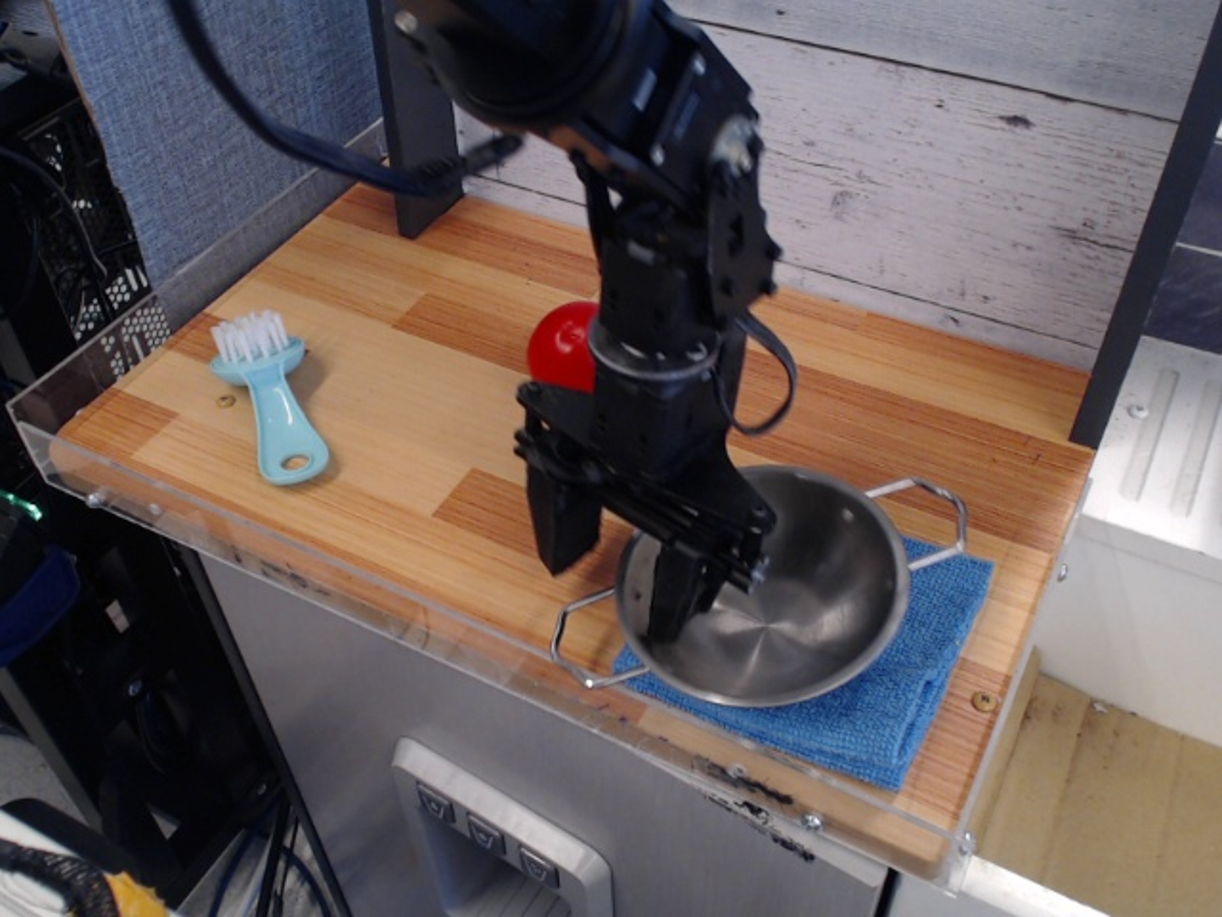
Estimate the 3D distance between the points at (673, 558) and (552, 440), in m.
0.06
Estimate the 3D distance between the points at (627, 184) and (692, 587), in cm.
12.8
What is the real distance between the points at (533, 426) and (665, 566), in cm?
7.1
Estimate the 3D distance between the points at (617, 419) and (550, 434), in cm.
4.3
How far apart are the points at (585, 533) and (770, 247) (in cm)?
13.8
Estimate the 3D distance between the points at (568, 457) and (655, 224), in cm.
9.9
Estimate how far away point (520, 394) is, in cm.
39.6
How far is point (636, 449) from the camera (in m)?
0.36
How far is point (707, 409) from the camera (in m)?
0.37
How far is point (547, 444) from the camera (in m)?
0.40
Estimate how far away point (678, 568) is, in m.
0.37
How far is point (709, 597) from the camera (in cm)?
40.5
